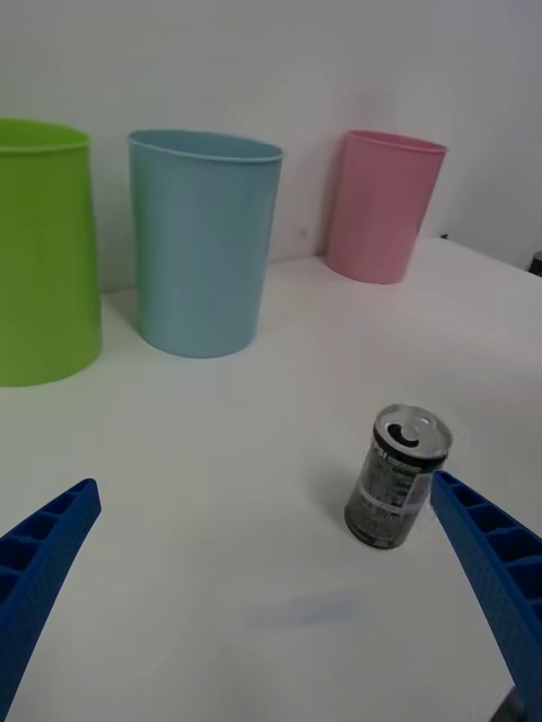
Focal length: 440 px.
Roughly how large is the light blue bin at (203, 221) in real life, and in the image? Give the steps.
Real size ~ 26.6 cm
Edges: (180, 354), (207, 133)
Size in pixels = sqrt((207 - 180)**2 + (354 - 133)**2) = 223 px
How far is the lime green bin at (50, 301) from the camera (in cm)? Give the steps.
Real size ~ 26.2 cm
Edges: (50, 124), (50, 380)
Size in pixels = 380 - 124 = 256 px
Depth = focal length * real size / size in pixels = 440 * 26.2 / 256 = 45.0 cm
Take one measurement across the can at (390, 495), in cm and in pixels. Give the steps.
Real size ~ 11.1 cm
Edges: (373, 546), (421, 409)
Size in pixels = sqrt((421 - 373)**2 + (546 - 409)**2) = 145 px
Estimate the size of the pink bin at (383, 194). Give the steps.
Real size ~ 26.1 cm
Edges: (368, 281), (397, 136)
Size in pixels = sqrt((397 - 368)**2 + (281 - 136)**2) = 148 px
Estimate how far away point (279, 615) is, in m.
0.286
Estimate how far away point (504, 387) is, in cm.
54.5
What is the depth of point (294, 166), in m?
0.718
